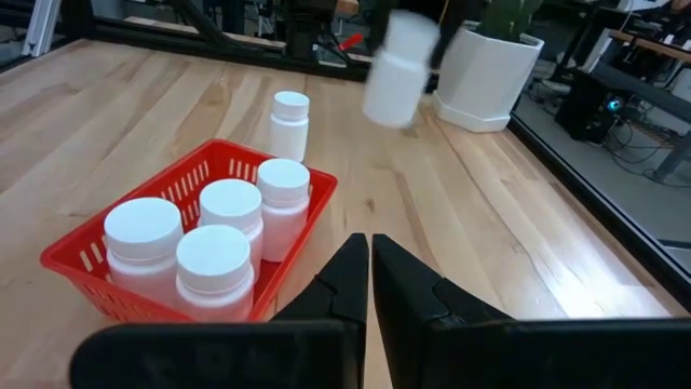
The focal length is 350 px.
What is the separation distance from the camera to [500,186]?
0.434m

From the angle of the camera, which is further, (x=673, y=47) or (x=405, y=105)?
(x=673, y=47)

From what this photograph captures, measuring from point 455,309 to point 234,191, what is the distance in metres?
0.178

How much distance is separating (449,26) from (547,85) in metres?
4.220

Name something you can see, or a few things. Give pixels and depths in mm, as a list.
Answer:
- white pot [487,79]: 510 mm

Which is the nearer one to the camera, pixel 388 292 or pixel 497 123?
pixel 388 292

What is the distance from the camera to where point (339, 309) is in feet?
0.202

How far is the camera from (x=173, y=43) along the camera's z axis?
59.9cm

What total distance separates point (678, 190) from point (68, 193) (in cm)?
353.6

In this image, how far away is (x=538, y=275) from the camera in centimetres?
31.4

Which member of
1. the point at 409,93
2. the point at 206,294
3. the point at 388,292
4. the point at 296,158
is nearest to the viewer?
the point at 388,292

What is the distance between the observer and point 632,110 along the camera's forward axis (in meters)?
2.993

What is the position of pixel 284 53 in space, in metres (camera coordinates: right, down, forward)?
(-0.110, -0.253, 0.640)

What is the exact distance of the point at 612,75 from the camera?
3.007 meters

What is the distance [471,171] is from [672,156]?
3.154 m

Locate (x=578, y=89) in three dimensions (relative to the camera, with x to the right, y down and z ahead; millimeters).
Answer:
(2055, -903, 3062)

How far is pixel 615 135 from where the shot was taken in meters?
3.096

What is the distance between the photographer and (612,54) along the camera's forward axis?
3287 millimetres
